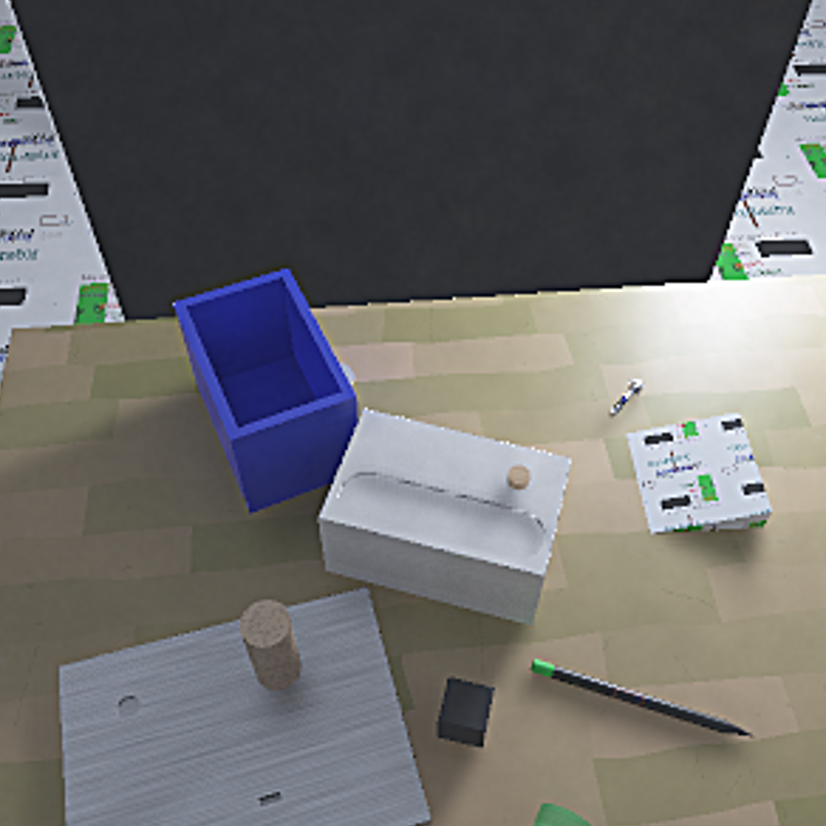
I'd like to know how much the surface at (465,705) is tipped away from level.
0°.
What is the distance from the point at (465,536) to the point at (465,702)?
0.094 m.
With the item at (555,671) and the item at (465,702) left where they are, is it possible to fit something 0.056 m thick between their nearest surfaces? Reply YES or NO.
NO.
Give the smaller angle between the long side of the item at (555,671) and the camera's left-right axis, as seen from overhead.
19°.
